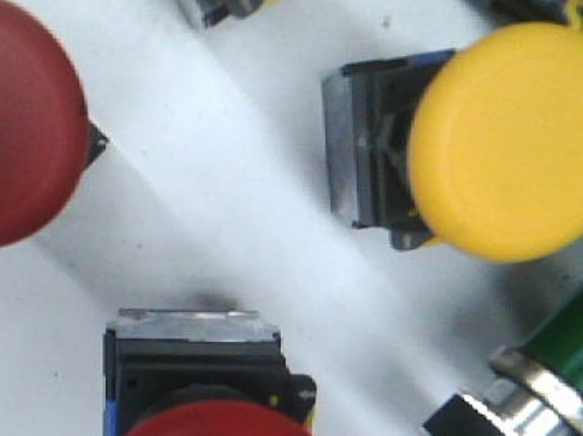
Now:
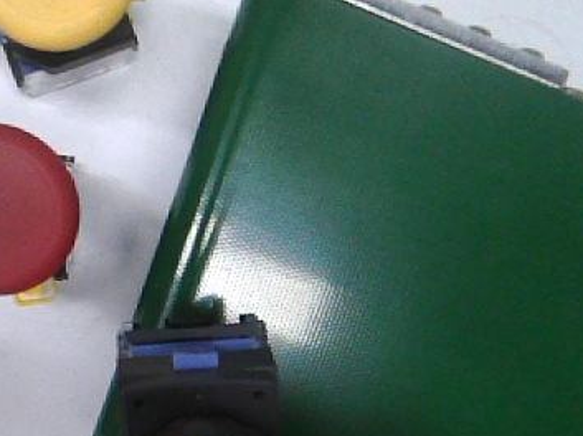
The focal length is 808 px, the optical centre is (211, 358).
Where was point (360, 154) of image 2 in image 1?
out of view
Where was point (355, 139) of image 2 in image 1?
out of view
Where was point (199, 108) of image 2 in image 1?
out of view
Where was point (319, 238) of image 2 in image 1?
out of view
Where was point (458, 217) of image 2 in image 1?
out of view
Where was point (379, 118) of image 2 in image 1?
out of view
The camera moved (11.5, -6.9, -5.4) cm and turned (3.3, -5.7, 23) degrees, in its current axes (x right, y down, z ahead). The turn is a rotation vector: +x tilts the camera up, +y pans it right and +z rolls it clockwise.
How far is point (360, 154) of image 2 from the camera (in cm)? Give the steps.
Match in image 1: out of view, so can't triangulate
Depth by eye: about 19.5 cm
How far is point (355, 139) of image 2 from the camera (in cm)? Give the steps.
Match in image 1: out of view, so can't triangulate
Depth by eye: about 19.4 cm
